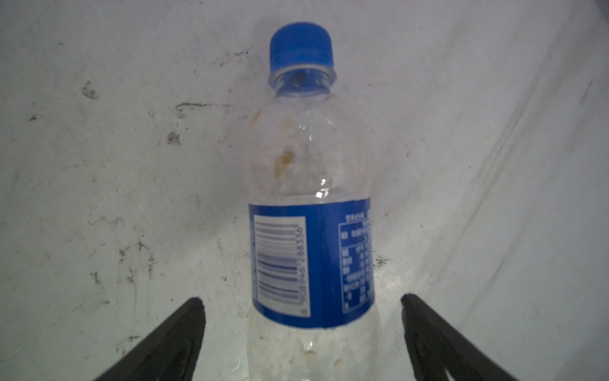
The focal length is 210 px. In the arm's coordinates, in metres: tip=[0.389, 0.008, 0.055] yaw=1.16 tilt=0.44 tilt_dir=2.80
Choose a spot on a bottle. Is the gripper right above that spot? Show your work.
Bottle: pixel (314, 315)
Going straight down, the gripper lands at: (298, 306)
Offset right in the image ~ 0.006 m
Offset up in the image ~ 0.006 m (measured parallel to the ground, though from here the point appears below the landing spot)
Image right, in the arm's axes = (cos(yaw), sin(yaw)) = (cos(1.16), sin(1.16)) = (0.399, 0.917)
Image up, in the arm's axes = (-sin(yaw), cos(yaw)) = (-0.917, 0.399)
Move = offset right * image right + offset up * image up = 0.006 * (0.399, 0.917) + 0.006 * (-0.917, 0.399) = (-0.003, 0.008) m
Target = tip + move = (0.389, 0.008) + (-0.003, 0.008) = (0.386, 0.016) m
Length of the move = sqrt((-0.003)**2 + 0.008**2) = 0.009 m
Lined up (within 0.02 m)? 0.009 < 0.02, so yes
